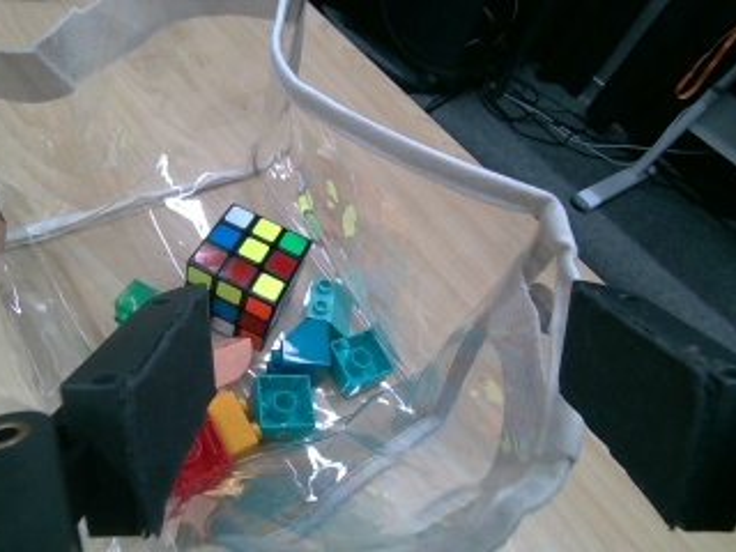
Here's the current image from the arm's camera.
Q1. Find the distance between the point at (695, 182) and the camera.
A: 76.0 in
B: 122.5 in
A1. A

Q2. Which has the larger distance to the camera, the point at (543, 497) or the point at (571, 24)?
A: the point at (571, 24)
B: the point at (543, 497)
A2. A

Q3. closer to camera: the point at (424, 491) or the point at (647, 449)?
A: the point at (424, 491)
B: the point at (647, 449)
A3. B

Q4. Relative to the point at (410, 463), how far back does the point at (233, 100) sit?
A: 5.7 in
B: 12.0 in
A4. A

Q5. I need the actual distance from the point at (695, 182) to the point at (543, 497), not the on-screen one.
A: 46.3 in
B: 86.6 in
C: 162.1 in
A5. B

